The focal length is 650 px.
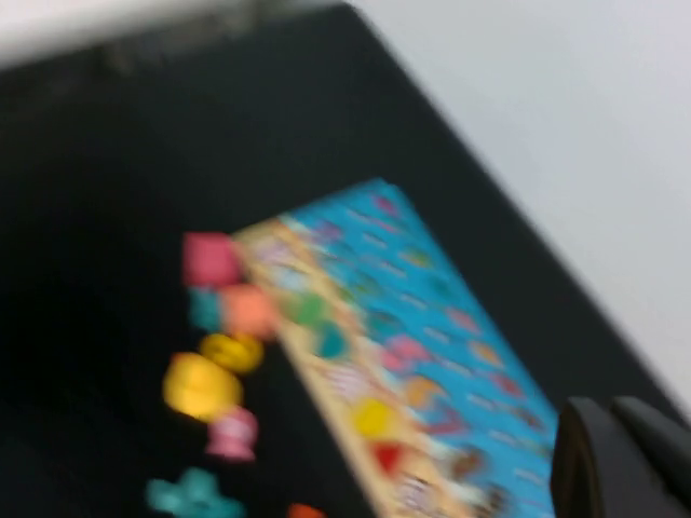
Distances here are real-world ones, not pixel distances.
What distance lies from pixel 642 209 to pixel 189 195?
390mm

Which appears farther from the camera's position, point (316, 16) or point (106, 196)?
point (316, 16)

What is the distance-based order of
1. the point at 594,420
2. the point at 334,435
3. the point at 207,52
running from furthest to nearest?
the point at 207,52
the point at 334,435
the point at 594,420

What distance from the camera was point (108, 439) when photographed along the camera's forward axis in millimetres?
475

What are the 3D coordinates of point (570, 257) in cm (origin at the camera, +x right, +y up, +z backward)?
(22.9, 0.8, -64.6)

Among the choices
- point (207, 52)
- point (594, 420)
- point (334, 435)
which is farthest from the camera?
point (207, 52)

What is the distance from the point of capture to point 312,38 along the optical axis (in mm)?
671

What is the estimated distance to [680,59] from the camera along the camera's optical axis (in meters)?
0.48

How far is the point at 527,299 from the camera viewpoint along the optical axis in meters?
0.61

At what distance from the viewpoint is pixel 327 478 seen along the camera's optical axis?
498mm

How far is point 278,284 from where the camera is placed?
554 mm

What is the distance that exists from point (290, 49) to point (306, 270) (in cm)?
24.2

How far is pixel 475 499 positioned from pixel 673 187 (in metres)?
0.30

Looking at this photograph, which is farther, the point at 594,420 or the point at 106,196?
the point at 106,196

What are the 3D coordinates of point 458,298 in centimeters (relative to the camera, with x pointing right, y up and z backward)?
(10.8, -3.0, -58.6)

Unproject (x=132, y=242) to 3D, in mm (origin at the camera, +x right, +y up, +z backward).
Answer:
(-169, 19, -540)

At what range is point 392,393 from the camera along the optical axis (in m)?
0.54

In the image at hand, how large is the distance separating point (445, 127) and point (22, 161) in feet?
1.29

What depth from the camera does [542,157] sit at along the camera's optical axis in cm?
62.5

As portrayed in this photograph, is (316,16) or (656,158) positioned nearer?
(656,158)

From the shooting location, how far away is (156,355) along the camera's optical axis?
0.51m

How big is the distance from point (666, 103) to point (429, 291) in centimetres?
23.9

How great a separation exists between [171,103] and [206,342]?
0.23 metres
